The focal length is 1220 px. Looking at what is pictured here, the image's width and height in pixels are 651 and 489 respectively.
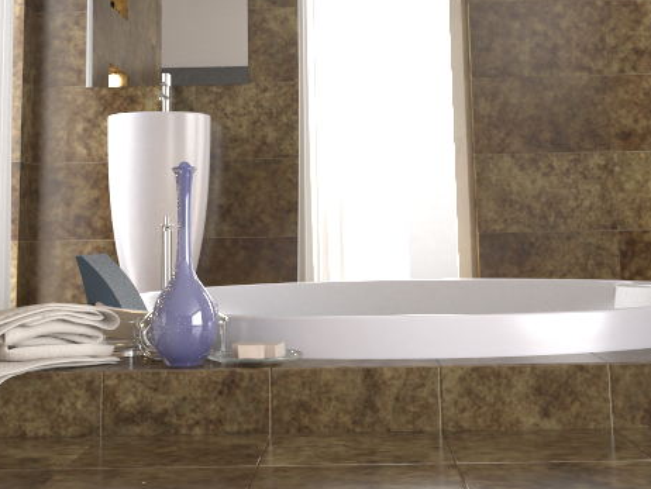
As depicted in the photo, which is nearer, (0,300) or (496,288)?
(496,288)

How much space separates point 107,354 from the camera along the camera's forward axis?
262 cm

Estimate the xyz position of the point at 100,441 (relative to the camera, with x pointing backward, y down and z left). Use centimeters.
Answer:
(-245, 37, 43)

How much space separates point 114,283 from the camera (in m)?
3.50

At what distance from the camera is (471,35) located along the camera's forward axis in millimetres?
5673

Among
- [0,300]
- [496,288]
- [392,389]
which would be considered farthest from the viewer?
[0,300]

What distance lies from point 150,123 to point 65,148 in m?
0.66

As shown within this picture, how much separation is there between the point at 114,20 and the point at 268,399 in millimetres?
3587

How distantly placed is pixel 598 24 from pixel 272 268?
6.23ft

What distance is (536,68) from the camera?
5.67m

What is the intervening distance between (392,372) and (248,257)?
3257 mm

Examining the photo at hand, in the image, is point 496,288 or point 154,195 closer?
point 496,288

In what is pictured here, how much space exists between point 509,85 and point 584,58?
37 centimetres

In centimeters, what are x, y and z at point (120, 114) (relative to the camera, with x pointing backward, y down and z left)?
(-532, -56, 90)

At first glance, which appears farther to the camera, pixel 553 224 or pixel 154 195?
pixel 553 224

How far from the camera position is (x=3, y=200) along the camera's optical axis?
5.11 meters

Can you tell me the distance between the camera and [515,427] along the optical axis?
250cm

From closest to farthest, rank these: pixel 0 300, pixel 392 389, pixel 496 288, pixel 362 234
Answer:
pixel 392 389 → pixel 496 288 → pixel 0 300 → pixel 362 234

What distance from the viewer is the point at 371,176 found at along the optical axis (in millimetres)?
5651

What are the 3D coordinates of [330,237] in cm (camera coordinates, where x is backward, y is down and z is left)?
(-566, -4, -2)

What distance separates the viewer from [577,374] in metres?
2.49

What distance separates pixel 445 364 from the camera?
2511 millimetres

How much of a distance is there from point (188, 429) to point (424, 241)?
5846mm
